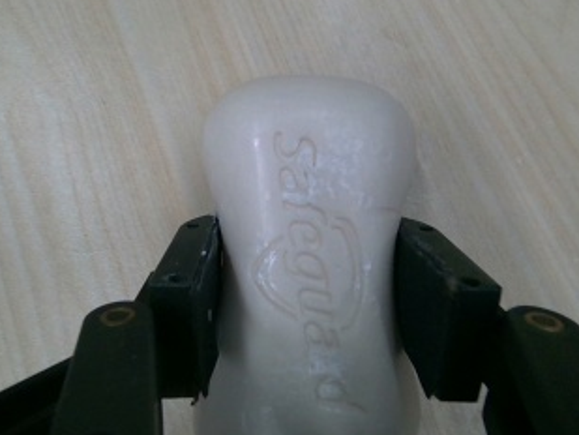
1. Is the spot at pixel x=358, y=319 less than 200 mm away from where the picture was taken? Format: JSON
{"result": true}
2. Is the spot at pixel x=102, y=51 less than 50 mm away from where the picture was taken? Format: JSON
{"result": false}
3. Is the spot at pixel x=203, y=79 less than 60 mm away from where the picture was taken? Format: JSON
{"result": false}
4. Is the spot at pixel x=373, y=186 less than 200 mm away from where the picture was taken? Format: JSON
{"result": true}
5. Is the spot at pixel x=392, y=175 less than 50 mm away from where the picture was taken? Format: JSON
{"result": false}
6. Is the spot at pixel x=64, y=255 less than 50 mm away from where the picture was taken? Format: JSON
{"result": false}
